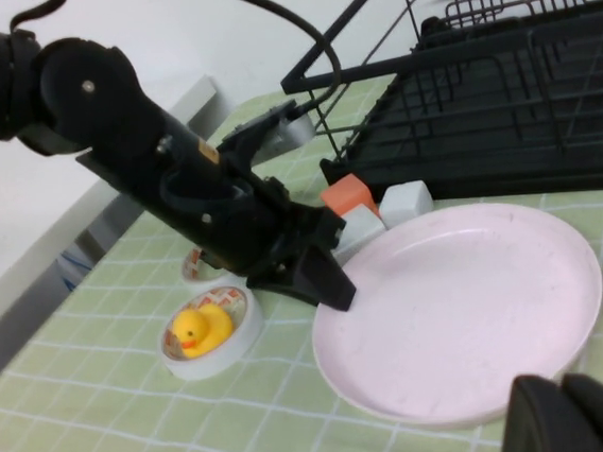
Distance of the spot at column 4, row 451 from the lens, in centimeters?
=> 53.7 cm
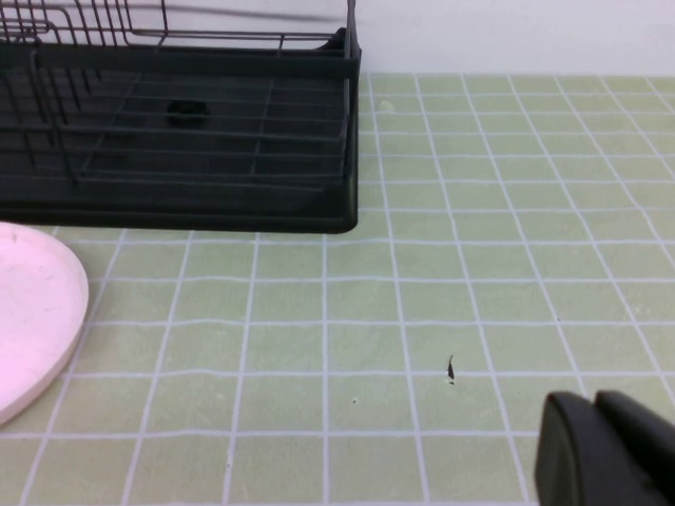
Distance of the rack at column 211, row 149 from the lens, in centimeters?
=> 50.4 cm
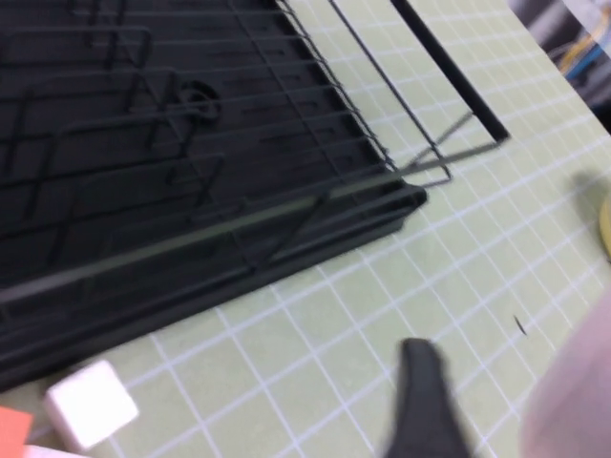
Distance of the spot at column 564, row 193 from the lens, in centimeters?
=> 69.6 cm
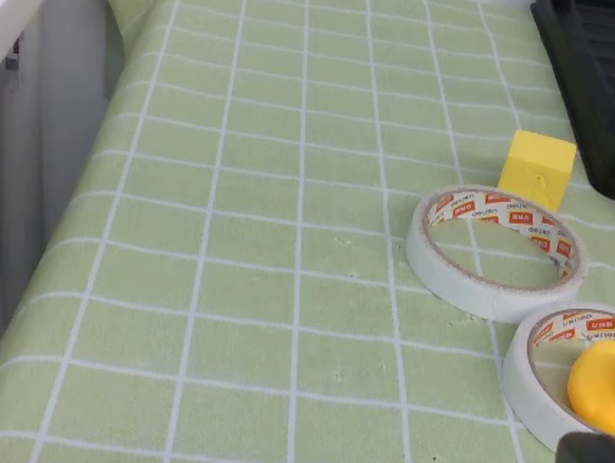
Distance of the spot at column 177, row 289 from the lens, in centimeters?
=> 40.6 cm
